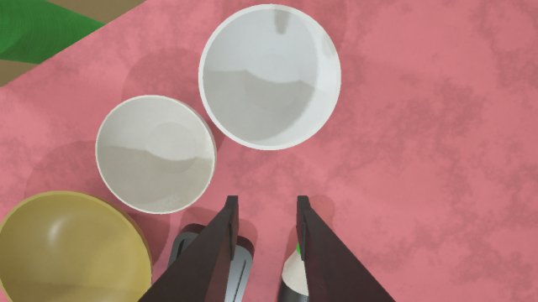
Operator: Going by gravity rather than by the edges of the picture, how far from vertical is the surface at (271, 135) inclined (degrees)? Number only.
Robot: 23
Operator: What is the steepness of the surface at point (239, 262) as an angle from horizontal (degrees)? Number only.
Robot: 1
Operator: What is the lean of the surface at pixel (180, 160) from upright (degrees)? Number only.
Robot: 90
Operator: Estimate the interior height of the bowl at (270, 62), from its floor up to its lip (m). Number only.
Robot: 0.050
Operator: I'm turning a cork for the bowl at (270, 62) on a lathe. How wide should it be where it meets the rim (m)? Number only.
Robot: 0.099
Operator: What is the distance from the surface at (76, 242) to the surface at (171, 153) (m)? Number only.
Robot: 0.138
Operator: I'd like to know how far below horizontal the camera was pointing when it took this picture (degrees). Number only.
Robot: 79
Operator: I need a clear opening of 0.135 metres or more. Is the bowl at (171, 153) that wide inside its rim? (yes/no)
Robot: No
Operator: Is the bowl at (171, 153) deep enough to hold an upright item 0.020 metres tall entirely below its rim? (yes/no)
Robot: Yes
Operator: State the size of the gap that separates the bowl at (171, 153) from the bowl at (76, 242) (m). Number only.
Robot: 0.011
